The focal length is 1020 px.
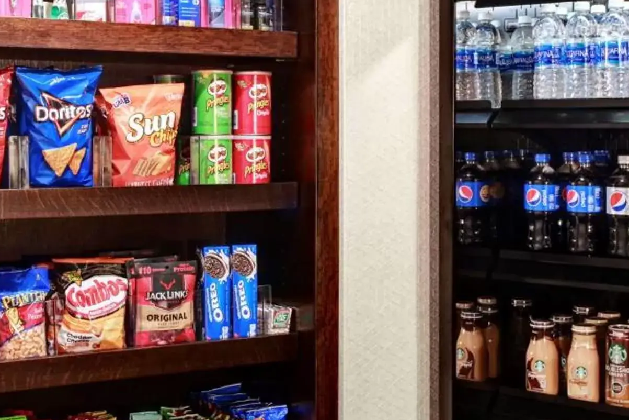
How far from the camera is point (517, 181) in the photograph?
2.57 metres

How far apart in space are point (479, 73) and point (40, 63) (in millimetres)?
1048

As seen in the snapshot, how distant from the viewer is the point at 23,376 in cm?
208

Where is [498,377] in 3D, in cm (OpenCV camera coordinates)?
(46, 42, 259)

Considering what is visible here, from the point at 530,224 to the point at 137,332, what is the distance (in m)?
0.97

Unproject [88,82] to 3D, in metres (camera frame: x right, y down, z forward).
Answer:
(-0.48, -0.27, 2.15)

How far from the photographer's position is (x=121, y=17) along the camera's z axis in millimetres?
2191

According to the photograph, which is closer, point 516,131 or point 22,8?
point 22,8

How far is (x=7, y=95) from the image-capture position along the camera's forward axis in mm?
2068

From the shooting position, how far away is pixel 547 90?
7.83 feet

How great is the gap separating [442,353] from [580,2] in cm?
91

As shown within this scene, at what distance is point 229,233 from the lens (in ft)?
8.59

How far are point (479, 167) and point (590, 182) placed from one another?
290 millimetres

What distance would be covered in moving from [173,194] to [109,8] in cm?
43

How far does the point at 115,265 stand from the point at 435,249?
79 cm

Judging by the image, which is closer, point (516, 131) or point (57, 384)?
point (57, 384)

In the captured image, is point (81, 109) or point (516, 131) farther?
point (516, 131)

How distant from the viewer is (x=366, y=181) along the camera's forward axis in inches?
93.8

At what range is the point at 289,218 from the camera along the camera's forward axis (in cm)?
243

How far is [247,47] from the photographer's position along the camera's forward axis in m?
2.29

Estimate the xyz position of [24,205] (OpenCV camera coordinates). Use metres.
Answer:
(-0.59, -0.01, 2.06)
